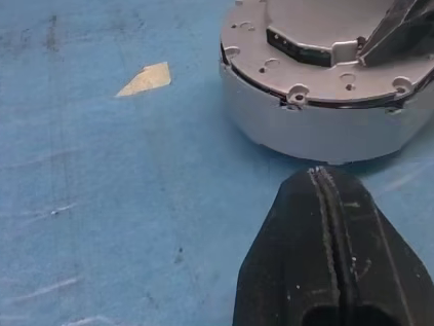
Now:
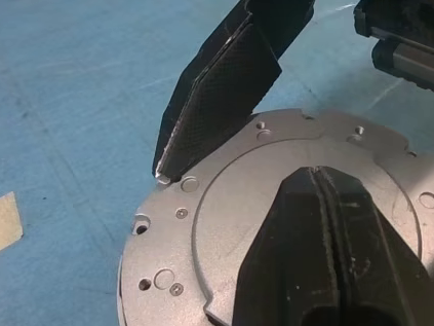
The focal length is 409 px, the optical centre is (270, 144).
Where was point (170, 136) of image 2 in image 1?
moved
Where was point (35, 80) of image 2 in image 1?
[189, 8]
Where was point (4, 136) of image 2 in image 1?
[164, 34]
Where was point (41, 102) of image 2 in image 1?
[191, 19]
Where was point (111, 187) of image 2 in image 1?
hidden
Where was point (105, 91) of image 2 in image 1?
hidden
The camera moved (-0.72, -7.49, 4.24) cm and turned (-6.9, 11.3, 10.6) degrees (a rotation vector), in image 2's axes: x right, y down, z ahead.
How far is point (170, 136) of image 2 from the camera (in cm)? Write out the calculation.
Same point in image 1: it moved, so can't triangulate
Depth ≈ 11.2 cm
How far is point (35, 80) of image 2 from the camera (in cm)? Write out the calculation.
Same point in image 1: (189, 8)
Lens distortion: small
Without the rotation = (189, 8) rotated by (6.9, -11.3, -10.6) degrees = (62, -33)
Disparity in y = -33 − 80 = -113 px
Pixels from centre = -33 − 144 = -177 px
Depth = (focal length × move down − pixels from centre × move ahead) / disparity = (409 × (-7.49) − (-177) × 4.24) / (-113) = (-3063.41 − (-750.48)) / (-113) = -2312.93 / (-113) = 20.5 cm
